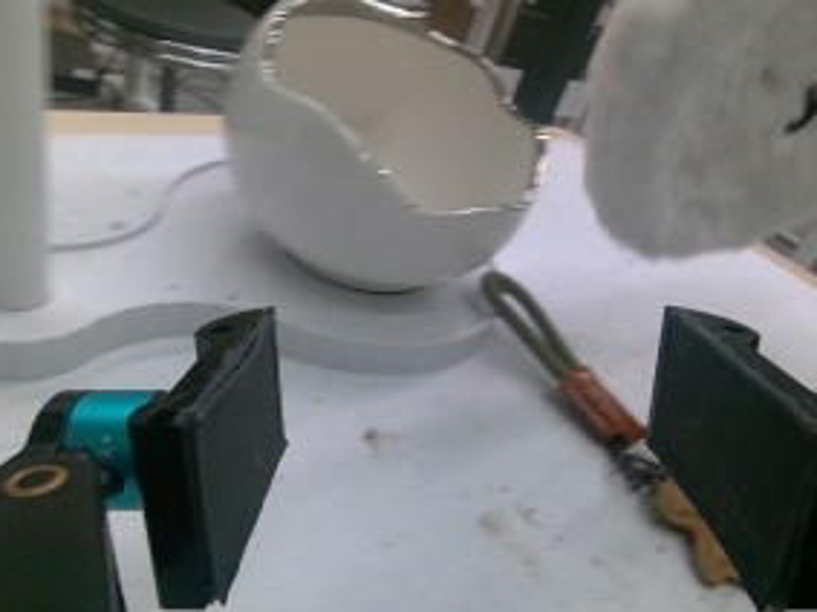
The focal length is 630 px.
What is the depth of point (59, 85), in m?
1.86
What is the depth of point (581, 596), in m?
0.20
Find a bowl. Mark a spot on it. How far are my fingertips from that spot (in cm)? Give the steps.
Where the fingertips would meet: at (466, 388), depth ≈ 11.4 cm
Bowl: at (394, 206), depth ≈ 22.3 cm
Ahead = object depth - fingertip depth = 22.3 - 11.4 = 10.9 cm
Right of the fingertips ≈ -1.6 cm
Down from the fingertips ≈ -5.7 cm
Total distance = sqrt(ahead^2 + right^2 + down^2) = sqrt(10.9^2 + (-1.6)^2 + (-5.7)^2) = 12.4 cm
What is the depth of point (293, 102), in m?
0.21
